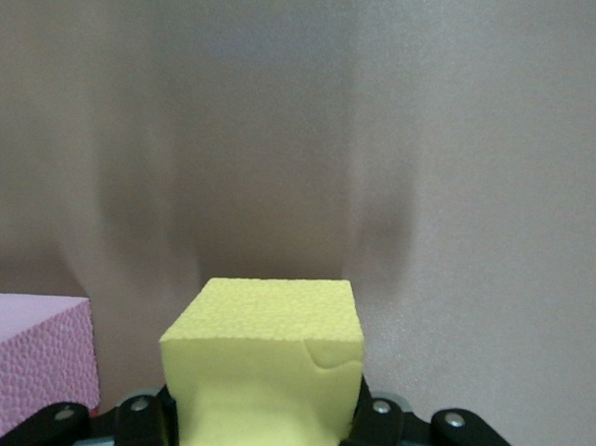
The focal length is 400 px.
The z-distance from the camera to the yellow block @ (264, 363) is 11 cm.
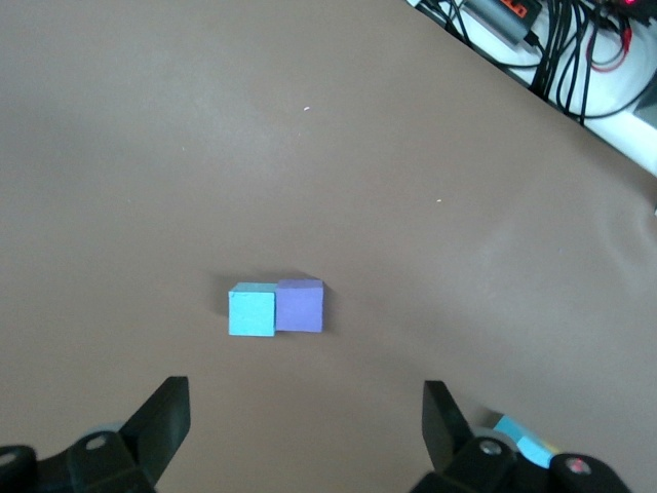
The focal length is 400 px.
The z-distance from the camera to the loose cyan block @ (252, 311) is 52 cm.
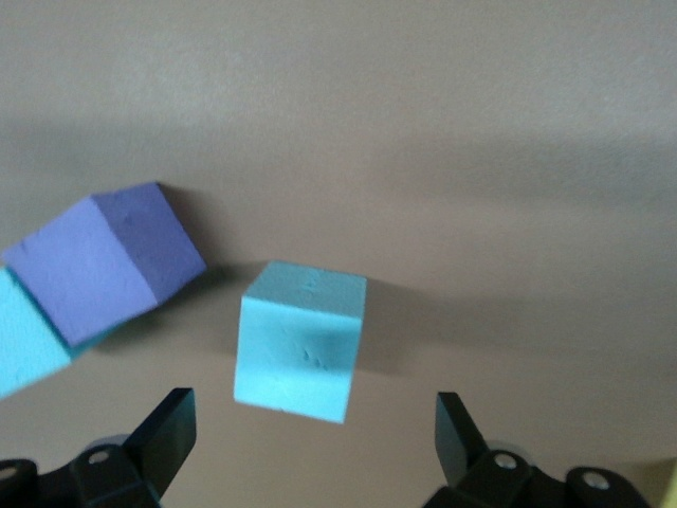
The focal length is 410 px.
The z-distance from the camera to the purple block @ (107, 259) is 20 cm.
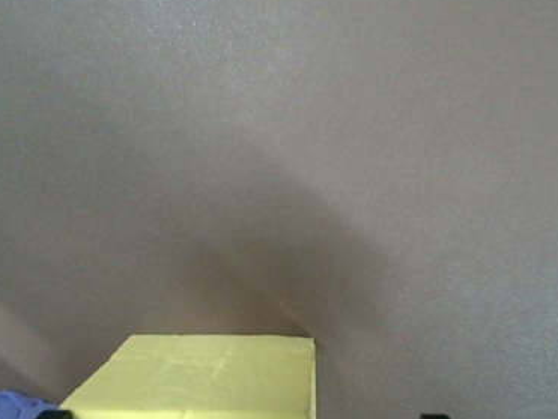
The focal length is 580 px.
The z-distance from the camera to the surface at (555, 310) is 19 cm.
